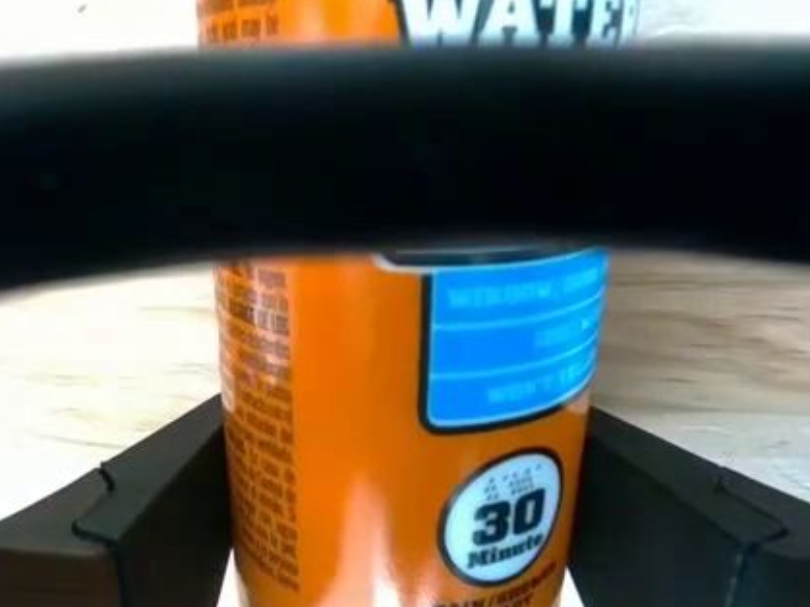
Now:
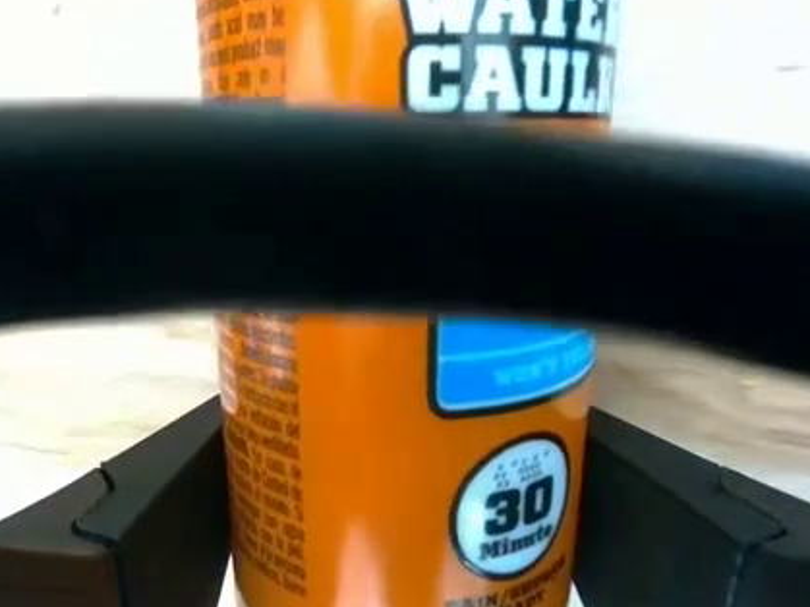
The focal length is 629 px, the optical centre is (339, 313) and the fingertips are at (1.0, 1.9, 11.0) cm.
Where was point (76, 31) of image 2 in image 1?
[95, 26]
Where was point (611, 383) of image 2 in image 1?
[685, 338]
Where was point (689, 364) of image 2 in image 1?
[780, 308]
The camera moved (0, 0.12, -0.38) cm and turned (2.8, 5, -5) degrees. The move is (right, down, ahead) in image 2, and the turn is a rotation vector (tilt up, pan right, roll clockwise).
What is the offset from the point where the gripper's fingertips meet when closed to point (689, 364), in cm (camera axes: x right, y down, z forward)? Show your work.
Same point in image 1: (780, 308)
Lens distortion: small, but the point shifts too little to triangulate reliably
Estimated depth ≈ 10.4 cm
Right of the camera = (x - centre x) * depth / focal length = (689 - 339) * 10.4 / 629 = 5.8 cm
Down from the camera = (y - centre y) * depth / focal length = (364 - 313) * 10.4 / 629 = 0.8 cm
From the fingertips = (right, down, depth) - fingertips = (5.8, 0.8, 10.4) - (1.0, 1.9, 11.0) = (4.8, -1.1, -0.6) cm
Would closing now pinch that exact spot? maybe
